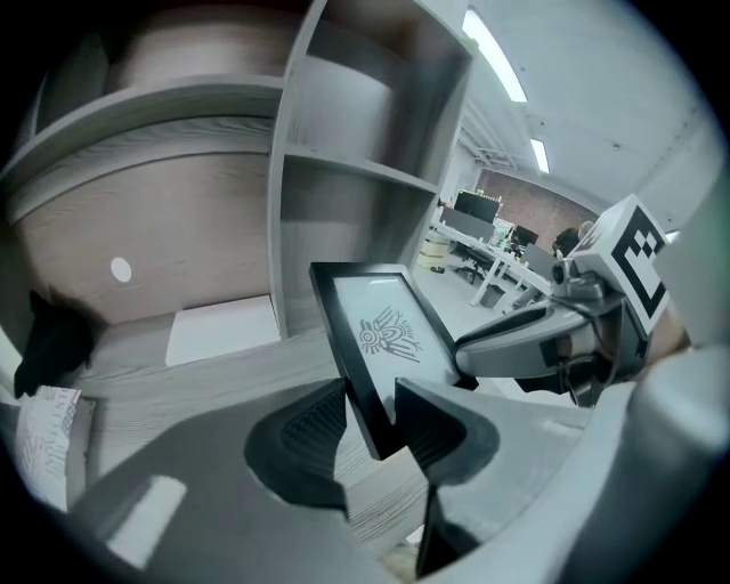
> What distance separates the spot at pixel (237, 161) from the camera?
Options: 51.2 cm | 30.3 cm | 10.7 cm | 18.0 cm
18.0 cm
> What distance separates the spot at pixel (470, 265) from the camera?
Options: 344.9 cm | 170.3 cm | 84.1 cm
344.9 cm
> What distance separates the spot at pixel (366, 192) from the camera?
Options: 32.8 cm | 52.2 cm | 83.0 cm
32.8 cm
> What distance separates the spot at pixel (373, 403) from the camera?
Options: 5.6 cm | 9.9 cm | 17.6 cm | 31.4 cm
9.9 cm
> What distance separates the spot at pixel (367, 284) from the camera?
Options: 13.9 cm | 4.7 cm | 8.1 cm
13.9 cm
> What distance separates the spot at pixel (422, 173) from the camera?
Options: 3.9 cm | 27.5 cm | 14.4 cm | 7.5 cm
27.5 cm
